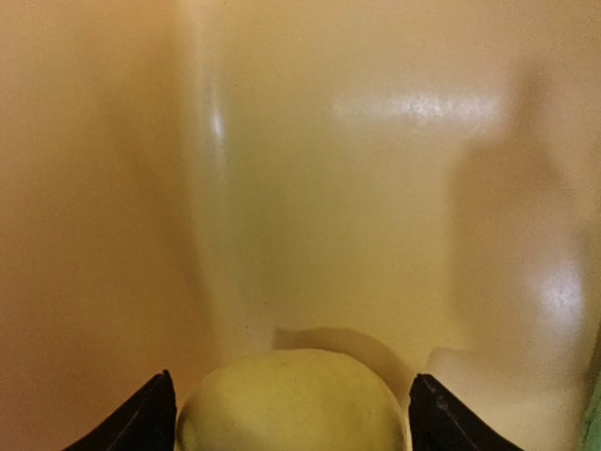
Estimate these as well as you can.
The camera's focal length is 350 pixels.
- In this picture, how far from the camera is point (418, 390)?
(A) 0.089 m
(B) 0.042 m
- A
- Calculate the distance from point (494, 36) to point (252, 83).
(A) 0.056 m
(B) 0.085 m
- B
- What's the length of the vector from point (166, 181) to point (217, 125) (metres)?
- 0.029 m
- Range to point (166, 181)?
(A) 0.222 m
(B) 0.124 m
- B
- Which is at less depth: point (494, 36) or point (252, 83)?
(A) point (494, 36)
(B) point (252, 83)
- A
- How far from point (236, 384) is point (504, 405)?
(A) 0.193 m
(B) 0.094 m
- B
